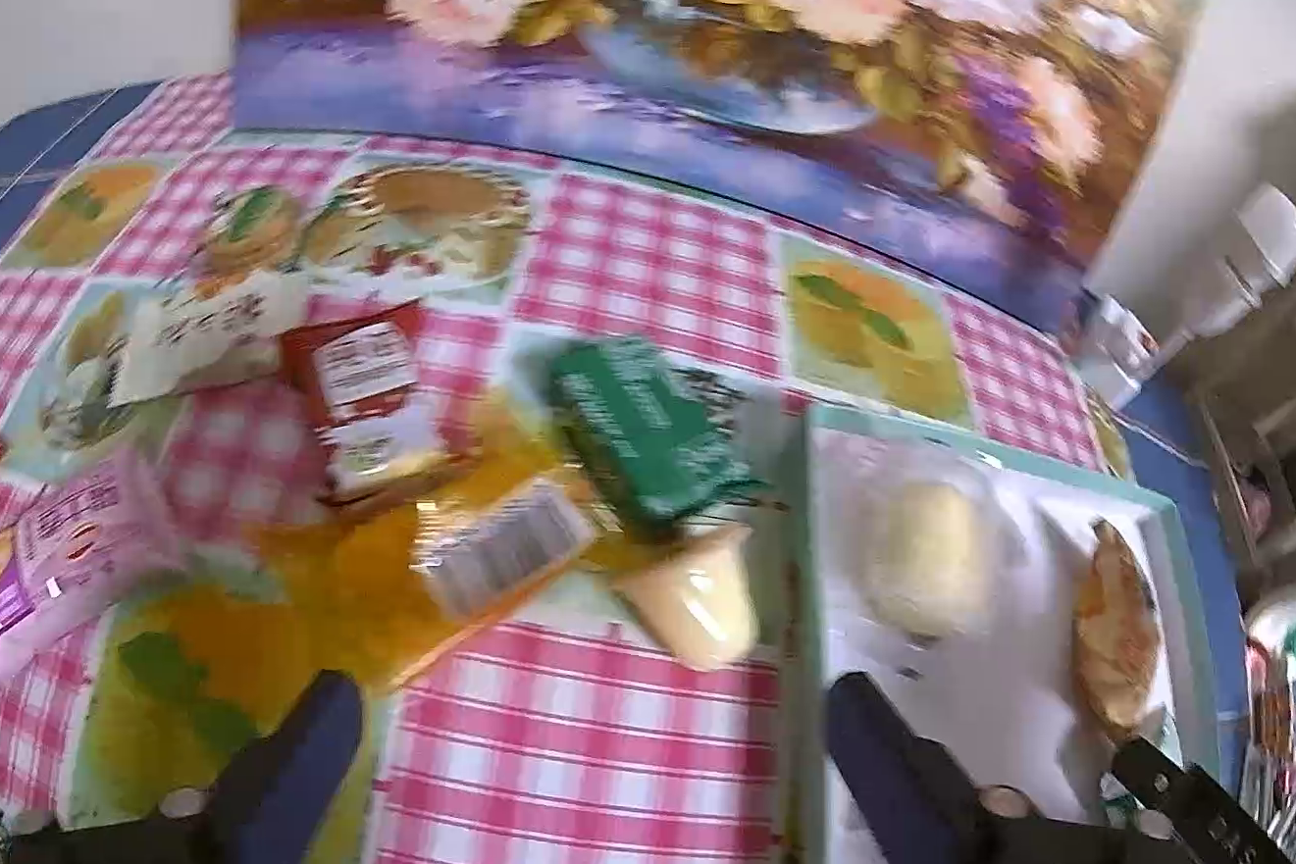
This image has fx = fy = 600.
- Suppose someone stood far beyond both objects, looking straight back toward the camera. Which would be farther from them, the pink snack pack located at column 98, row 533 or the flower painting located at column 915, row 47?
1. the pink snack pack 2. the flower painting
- 1
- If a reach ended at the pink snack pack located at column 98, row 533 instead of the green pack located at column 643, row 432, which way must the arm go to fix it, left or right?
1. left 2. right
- 2
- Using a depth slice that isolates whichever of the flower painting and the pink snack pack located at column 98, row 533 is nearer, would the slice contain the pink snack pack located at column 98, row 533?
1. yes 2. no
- 1
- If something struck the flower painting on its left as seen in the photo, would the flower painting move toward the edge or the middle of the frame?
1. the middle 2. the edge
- 2
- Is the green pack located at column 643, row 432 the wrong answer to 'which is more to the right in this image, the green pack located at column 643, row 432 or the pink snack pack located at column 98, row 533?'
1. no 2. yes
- 1
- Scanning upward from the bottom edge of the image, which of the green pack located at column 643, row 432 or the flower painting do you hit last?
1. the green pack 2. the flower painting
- 2
